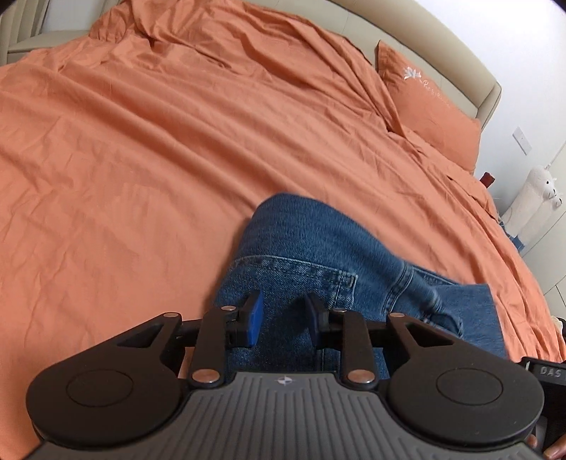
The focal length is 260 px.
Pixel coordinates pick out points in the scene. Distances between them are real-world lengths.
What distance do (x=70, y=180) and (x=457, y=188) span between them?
3.045 ft

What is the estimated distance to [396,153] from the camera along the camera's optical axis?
59.0 centimetres

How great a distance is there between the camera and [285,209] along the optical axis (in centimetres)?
18.2

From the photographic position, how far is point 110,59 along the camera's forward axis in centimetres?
32.6

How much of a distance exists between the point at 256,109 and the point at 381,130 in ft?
1.31

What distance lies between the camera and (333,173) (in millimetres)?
353

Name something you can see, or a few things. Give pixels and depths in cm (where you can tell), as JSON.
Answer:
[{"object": "beige padded headboard", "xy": [442, 53], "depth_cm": 83.8}, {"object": "orange pillow", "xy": [432, 113], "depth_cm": 82.1}, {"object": "white plush toy", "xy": [538, 198]}, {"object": "orange bedspread", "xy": [142, 159], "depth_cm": 21.3}]

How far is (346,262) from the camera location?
166mm

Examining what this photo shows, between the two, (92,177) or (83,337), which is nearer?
(83,337)

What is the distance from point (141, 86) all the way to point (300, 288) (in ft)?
1.16

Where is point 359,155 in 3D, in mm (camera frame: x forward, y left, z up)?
(455, -142, 149)

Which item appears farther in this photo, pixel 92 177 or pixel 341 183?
pixel 341 183

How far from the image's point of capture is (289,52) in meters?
0.58

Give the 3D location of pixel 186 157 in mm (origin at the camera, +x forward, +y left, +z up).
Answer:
(236, 94, 76)

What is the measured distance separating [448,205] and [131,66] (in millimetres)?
743

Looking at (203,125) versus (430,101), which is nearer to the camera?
(203,125)

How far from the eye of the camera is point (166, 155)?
23.0 cm

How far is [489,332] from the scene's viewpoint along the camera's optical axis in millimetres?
270
